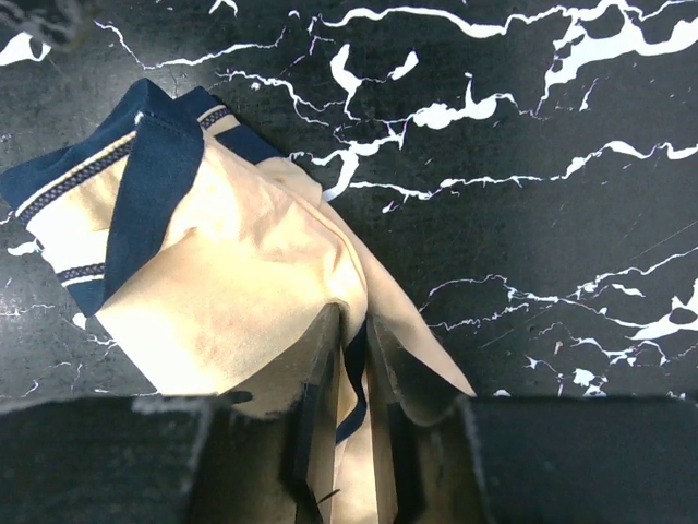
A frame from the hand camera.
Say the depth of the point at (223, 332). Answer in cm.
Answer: Approximately 13.0 cm.
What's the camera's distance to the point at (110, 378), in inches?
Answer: Roughly 6.4 in.
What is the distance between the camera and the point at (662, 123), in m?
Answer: 0.145 m or so.
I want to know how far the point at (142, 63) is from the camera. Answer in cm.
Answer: I'd say 14.6 cm.
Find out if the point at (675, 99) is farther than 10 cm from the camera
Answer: Yes
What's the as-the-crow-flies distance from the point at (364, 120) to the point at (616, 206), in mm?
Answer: Somewhere around 94 mm.
